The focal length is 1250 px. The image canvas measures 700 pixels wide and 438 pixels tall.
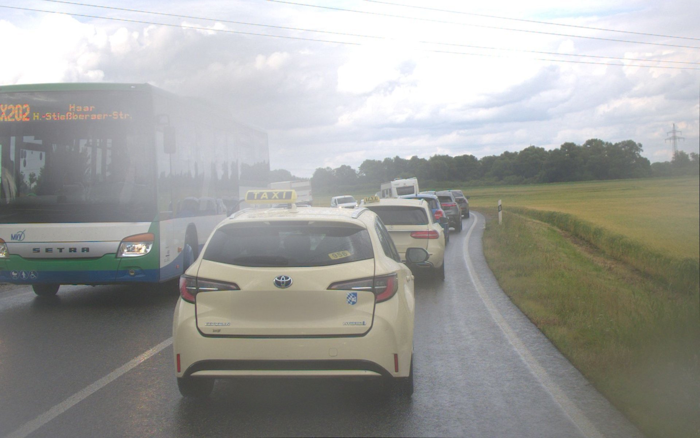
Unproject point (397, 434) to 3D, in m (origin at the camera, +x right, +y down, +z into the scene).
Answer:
(0.33, 1.43, 8.16)

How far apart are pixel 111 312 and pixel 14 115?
3240 millimetres

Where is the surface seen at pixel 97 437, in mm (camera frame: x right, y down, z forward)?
(-1640, 1445, 8176)

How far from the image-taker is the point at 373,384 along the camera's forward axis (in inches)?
327

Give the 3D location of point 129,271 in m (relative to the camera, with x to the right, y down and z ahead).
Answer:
(-3.08, 0.80, 17.67)

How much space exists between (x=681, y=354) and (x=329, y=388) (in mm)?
4238

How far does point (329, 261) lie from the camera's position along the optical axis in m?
10.2

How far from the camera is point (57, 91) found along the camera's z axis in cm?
1801

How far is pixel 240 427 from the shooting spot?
8.34 metres

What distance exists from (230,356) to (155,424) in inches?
30.2

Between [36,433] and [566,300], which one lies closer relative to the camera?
[36,433]

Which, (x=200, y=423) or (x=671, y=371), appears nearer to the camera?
(x=200, y=423)

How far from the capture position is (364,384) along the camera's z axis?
323 inches

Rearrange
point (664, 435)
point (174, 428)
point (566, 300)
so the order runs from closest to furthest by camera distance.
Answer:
1. point (664, 435)
2. point (174, 428)
3. point (566, 300)

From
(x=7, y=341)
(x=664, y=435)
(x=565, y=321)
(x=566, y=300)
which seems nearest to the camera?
(x=664, y=435)

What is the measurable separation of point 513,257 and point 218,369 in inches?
816

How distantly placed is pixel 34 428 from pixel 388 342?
242cm

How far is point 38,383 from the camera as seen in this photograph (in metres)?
10.3

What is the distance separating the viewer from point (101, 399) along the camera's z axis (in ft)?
31.2

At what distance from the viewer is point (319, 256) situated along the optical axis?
10.3 metres

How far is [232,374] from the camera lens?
8.42 meters

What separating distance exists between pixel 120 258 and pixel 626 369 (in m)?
8.77

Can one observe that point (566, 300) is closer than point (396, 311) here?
No
